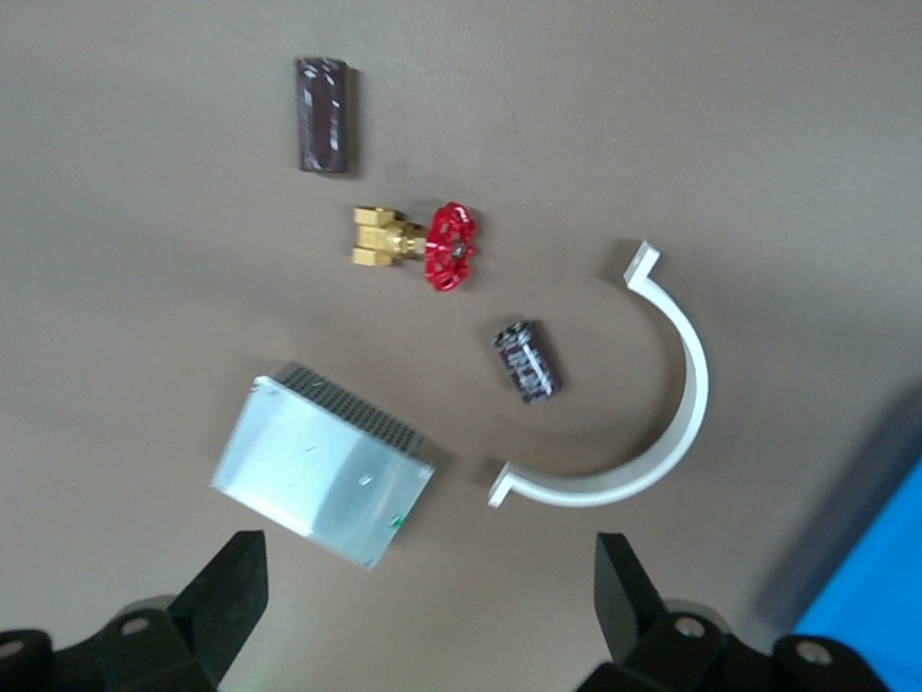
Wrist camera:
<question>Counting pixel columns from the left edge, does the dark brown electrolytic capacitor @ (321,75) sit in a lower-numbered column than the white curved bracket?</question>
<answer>yes</answer>
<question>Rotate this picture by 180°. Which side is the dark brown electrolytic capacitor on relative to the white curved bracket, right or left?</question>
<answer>right</answer>
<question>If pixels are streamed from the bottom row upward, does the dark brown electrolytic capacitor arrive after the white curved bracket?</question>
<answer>yes</answer>
